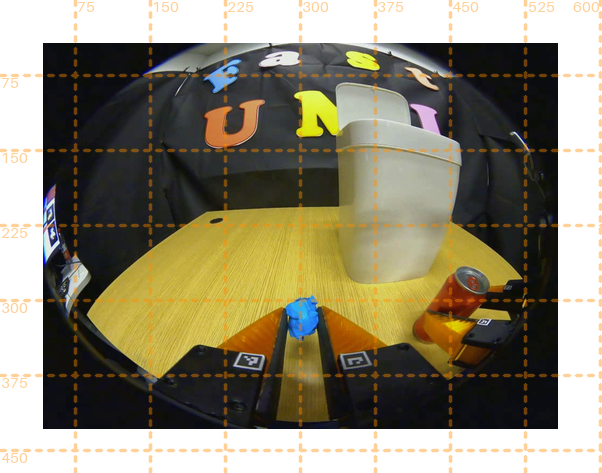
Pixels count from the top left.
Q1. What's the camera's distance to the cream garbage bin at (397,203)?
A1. 19.4 cm

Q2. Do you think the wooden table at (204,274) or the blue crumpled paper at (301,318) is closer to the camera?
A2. The blue crumpled paper

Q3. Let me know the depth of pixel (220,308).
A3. 21.9 cm

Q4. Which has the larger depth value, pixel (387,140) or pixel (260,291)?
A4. Pixel (260,291)

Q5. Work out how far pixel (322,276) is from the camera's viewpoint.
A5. 29.4 cm

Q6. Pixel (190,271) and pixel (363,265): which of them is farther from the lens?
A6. Pixel (190,271)

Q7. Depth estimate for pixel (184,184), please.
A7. 65.2 cm

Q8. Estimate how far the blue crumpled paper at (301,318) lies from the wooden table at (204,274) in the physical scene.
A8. 26.6 cm

